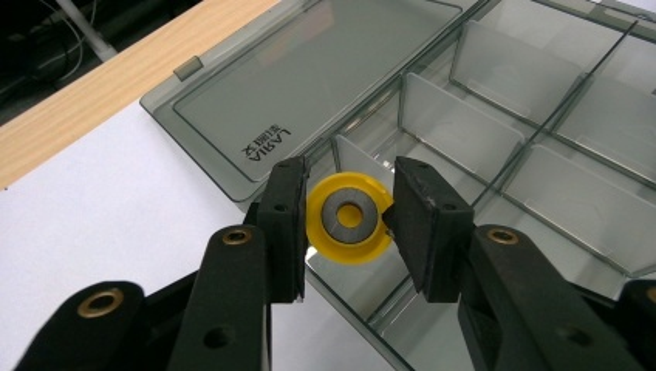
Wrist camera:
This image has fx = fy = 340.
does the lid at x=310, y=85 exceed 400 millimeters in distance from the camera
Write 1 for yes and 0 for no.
0

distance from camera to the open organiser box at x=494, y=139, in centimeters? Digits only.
14.8

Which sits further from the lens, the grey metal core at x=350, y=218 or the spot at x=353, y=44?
spot at x=353, y=44

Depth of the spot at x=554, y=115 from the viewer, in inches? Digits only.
5.6

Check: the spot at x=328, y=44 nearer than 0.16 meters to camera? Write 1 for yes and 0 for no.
0

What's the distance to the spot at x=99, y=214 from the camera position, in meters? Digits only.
0.196

